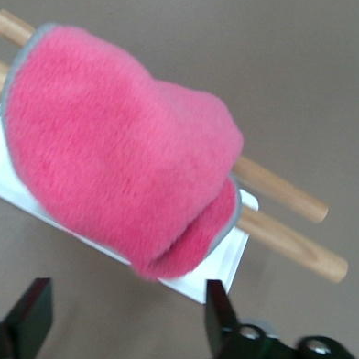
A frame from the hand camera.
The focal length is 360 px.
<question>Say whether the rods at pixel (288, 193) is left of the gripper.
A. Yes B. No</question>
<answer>B. No</answer>
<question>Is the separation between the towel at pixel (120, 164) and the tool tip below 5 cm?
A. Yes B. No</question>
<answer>B. No</answer>
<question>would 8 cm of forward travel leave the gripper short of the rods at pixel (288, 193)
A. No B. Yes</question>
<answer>A. No</answer>
